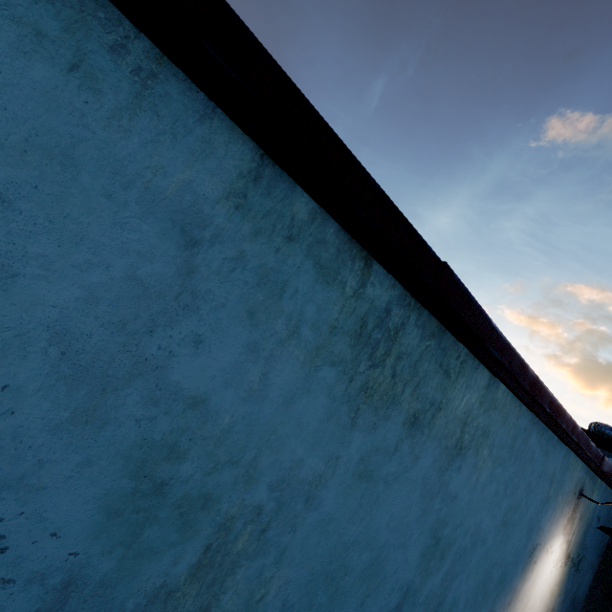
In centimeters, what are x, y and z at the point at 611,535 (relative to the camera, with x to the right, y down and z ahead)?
(398, 298, 399)

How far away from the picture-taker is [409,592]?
252 cm

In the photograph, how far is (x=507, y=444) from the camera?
2.98 meters

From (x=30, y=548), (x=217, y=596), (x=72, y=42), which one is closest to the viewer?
(x=72, y=42)

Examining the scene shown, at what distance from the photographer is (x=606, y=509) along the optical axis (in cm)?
550

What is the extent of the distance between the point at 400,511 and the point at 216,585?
1348 mm

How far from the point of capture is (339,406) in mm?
1770

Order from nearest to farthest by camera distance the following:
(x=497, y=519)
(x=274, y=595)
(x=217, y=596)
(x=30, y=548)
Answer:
1. (x=30, y=548)
2. (x=217, y=596)
3. (x=274, y=595)
4. (x=497, y=519)

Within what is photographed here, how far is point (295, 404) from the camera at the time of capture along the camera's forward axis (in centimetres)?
161

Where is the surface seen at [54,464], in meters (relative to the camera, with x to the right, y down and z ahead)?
(-0.91, 0.57, 1.11)

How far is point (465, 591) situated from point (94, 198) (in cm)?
444

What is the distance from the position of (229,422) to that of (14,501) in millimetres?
765

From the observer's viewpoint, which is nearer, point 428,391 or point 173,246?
point 173,246

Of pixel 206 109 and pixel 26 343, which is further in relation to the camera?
pixel 206 109

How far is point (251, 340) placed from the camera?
142 centimetres

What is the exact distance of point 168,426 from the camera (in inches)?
50.8

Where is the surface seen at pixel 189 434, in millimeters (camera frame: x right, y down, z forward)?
(-510, 564, 1343)

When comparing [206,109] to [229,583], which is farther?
[229,583]

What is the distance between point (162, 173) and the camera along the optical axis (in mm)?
1123

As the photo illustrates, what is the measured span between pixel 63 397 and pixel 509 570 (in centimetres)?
493

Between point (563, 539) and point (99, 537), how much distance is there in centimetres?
615

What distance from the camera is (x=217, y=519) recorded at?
4.88ft

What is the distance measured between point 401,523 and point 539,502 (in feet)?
8.74
